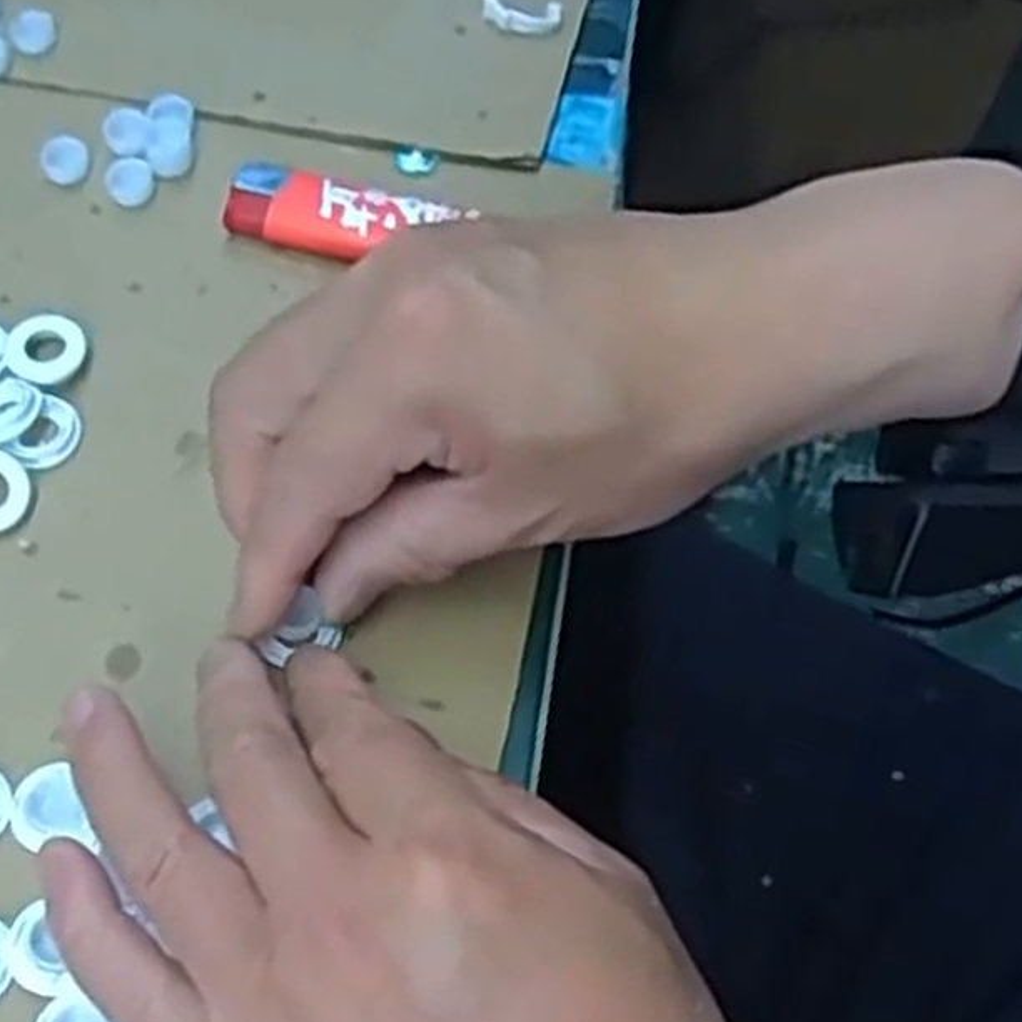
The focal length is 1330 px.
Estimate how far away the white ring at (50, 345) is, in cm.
38.0
